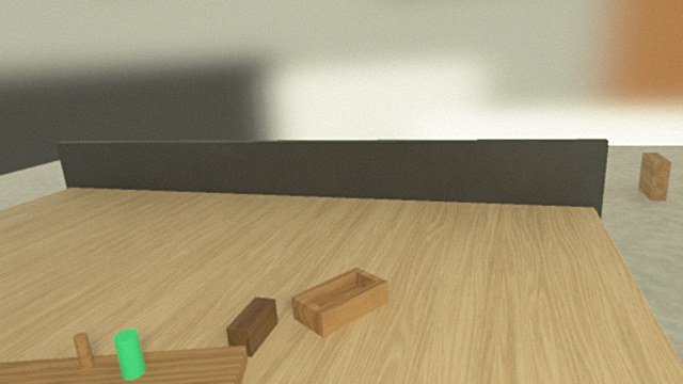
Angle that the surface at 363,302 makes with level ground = 90°
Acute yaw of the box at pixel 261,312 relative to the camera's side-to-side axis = 73°
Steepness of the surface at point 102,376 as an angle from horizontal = 0°
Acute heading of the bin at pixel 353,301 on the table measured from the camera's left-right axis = 41°
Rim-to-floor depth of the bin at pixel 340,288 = 1.6 cm
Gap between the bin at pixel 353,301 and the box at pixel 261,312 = 1.6 cm
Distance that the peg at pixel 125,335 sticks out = 3.4 cm
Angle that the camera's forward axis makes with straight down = 73°
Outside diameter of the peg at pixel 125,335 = 1.7 cm
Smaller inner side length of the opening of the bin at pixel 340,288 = 3.2 cm
